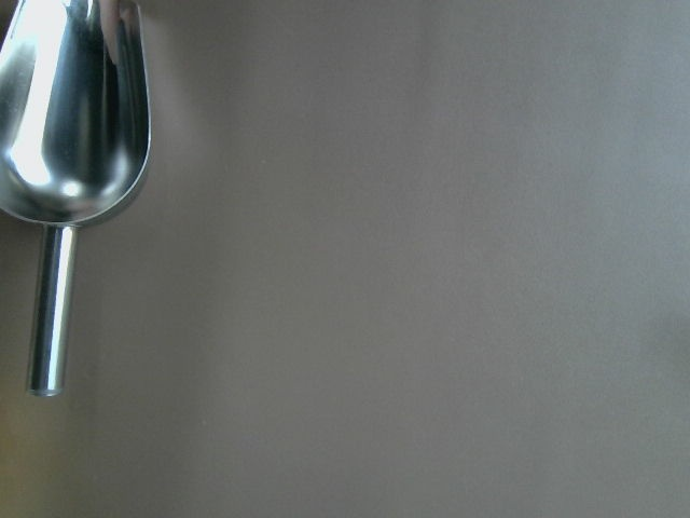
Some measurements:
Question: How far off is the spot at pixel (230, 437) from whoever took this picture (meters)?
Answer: 0.347m

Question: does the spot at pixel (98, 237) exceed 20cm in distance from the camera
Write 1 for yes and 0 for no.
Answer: 1

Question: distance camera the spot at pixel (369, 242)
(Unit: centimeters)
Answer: 34.4cm

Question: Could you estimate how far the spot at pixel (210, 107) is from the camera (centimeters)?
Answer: 33.0cm

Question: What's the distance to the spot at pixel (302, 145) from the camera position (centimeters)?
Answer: 33.6cm

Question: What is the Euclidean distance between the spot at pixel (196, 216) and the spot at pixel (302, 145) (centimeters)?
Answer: 8.6cm

